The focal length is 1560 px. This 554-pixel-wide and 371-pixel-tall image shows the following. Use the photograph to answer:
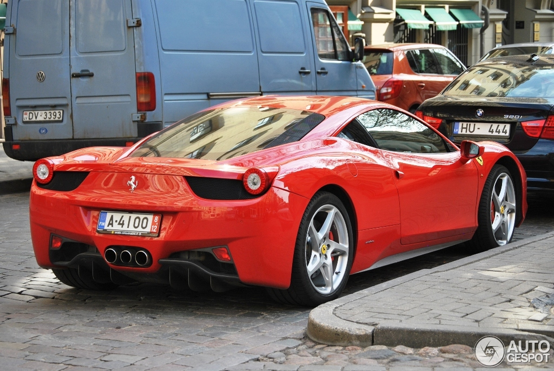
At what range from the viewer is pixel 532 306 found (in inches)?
318

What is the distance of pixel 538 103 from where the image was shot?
14.6 m

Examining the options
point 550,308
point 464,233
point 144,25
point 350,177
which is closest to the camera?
point 550,308

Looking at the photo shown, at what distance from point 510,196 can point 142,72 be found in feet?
16.9

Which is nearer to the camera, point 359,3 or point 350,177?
point 350,177

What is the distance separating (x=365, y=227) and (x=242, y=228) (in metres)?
1.53

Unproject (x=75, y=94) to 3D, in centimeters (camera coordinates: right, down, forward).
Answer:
(-228, -103, 1761)

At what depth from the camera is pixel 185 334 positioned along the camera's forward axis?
814cm

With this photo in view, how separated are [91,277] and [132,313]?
0.80 meters

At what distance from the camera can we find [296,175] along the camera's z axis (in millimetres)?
8732

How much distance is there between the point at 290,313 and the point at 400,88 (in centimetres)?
1793

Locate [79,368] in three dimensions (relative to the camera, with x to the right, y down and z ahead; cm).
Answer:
(-91, 84, 715)

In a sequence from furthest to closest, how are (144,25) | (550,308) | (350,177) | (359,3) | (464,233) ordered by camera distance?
(359,3) → (144,25) → (464,233) → (350,177) → (550,308)

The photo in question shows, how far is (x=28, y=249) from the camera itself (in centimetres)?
1268

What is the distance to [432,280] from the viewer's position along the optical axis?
9.23 m

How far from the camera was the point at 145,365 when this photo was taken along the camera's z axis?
23.5 feet

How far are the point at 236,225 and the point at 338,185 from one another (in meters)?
1.10

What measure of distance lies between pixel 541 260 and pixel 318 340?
307cm

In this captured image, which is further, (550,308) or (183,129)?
(183,129)

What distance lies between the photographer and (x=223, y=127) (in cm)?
1002

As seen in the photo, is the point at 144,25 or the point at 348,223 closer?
the point at 348,223

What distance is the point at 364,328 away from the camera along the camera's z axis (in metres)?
7.49

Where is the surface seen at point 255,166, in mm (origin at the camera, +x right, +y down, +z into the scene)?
(-121, -108, 8630)
